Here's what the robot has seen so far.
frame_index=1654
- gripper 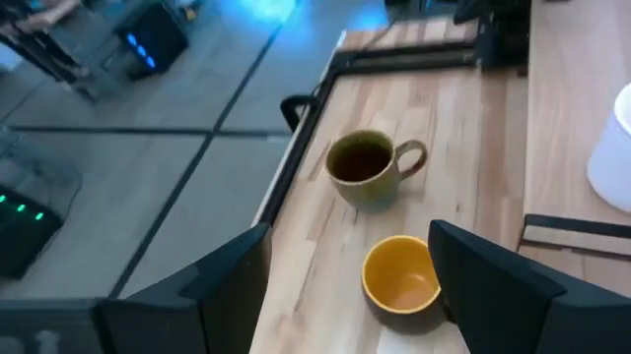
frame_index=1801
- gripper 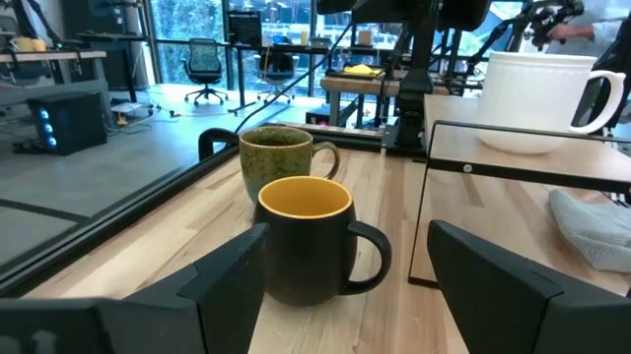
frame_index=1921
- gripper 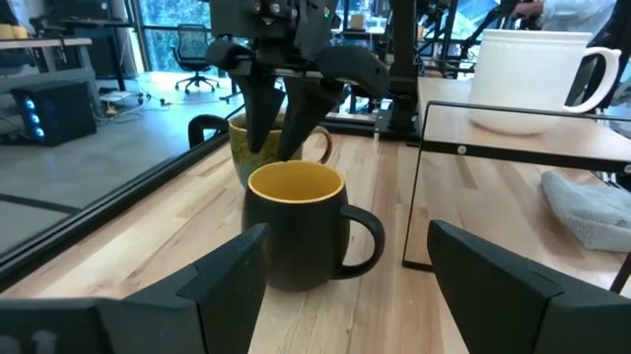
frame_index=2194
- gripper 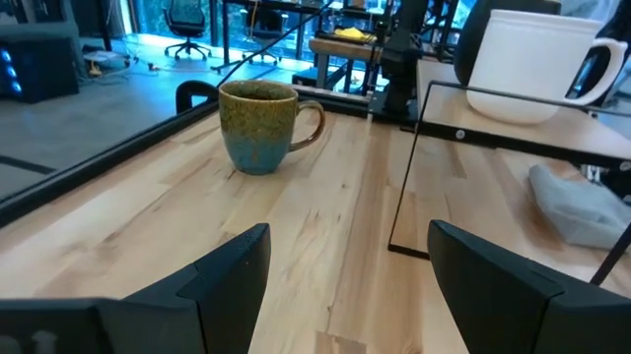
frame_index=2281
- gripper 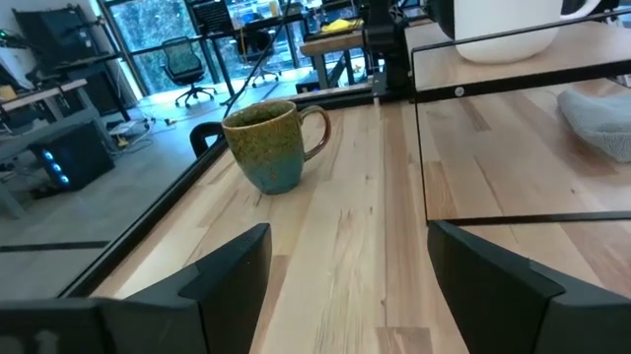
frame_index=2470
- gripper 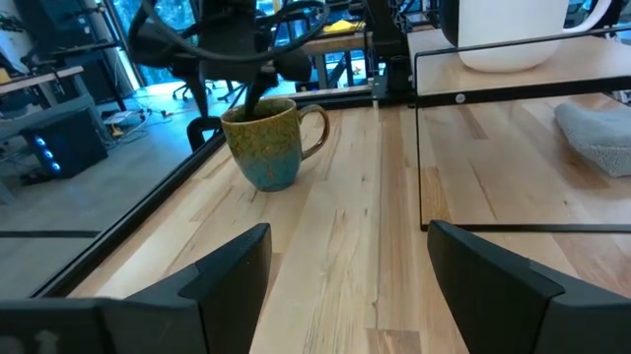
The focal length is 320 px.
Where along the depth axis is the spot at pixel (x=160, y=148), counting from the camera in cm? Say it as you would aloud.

three hundred twenty-five centimetres

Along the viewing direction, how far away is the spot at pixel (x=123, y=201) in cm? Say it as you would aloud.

two hundred thirty-nine centimetres

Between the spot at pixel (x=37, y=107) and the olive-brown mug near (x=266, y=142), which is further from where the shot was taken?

the spot at pixel (x=37, y=107)

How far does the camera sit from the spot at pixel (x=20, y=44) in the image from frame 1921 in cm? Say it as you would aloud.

two hundred fifty-five centimetres

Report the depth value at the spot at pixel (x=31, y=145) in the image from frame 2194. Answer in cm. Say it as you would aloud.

two hundred thirteen centimetres

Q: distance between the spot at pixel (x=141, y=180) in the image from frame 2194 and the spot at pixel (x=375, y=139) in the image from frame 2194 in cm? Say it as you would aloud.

forty-two centimetres

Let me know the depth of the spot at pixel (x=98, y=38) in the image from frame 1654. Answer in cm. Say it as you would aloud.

two hundred ninety-six centimetres

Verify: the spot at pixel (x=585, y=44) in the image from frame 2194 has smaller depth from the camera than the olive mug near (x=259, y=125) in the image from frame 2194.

yes

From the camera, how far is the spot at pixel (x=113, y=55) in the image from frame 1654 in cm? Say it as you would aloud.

three hundred twenty-five centimetres

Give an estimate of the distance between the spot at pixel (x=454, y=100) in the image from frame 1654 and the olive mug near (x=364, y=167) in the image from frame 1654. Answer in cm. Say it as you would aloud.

twenty-five centimetres

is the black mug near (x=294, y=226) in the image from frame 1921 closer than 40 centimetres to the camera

yes

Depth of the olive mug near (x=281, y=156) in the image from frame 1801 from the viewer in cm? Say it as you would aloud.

forty-two centimetres

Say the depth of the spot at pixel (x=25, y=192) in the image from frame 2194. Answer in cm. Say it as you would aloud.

thirty-four centimetres

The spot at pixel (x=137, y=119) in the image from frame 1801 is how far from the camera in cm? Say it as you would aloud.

three hundred ninety-four centimetres

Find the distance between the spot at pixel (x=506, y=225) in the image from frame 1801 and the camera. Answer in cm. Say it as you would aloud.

forty-eight centimetres

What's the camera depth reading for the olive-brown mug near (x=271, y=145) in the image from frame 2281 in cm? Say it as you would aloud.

forty-one centimetres

